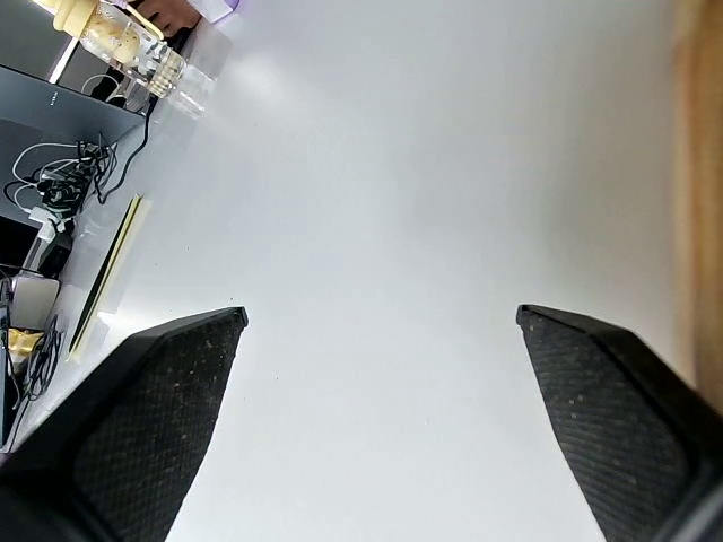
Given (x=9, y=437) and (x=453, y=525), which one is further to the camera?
(x=9, y=437)

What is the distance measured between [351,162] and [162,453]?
0.18 meters

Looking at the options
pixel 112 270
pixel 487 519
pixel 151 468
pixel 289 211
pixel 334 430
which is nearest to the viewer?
pixel 151 468

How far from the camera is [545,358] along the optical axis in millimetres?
83

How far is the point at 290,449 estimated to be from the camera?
16.4 centimetres

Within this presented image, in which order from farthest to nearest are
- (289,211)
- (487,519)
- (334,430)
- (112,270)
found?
(112,270) > (289,211) > (334,430) > (487,519)

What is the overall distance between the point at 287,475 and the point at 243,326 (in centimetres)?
9.5

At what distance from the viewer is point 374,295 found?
6.51 inches

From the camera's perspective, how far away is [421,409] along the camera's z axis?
0.13m

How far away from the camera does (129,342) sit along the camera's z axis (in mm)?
67

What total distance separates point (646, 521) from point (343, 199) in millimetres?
183

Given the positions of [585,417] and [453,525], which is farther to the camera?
[453,525]

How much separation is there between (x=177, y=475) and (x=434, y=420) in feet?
0.28

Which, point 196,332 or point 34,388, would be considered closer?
point 196,332

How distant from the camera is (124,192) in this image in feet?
1.82

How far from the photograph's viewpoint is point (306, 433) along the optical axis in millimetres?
162

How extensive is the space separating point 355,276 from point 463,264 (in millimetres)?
58

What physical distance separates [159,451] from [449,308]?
0.349 feet

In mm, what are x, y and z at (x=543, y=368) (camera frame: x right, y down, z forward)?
(42, 19, 84)

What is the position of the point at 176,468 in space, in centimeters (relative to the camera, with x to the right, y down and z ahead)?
(-3.9, 3.5, 6.8)

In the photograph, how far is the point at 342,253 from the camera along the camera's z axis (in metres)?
0.19

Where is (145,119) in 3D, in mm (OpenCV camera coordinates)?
(-415, -318, 628)

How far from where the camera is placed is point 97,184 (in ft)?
2.38
